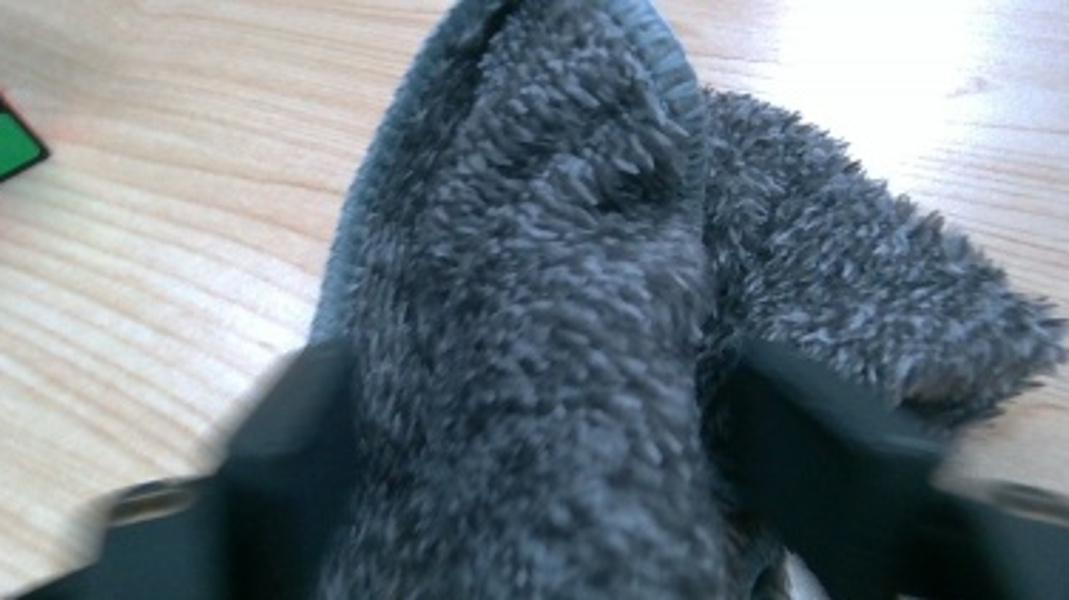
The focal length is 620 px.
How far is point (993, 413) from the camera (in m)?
0.106
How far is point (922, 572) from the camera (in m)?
0.064
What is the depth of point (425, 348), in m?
0.095
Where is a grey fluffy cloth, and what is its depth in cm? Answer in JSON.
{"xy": [604, 217], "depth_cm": 9.5}
